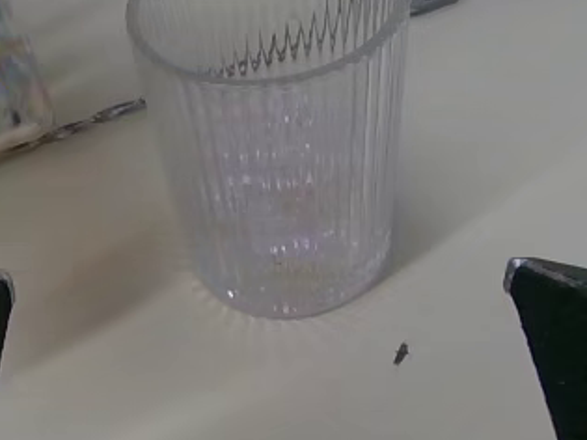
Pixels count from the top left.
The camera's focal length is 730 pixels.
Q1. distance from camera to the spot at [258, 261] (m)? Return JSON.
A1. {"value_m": 0.205}

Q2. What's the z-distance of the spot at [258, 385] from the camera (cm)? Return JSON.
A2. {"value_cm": 21.3}

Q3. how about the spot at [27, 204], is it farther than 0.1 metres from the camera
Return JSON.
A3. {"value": true}

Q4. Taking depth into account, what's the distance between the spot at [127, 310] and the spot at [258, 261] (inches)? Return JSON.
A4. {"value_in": 2.1}

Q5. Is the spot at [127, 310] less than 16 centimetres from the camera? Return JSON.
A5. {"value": false}

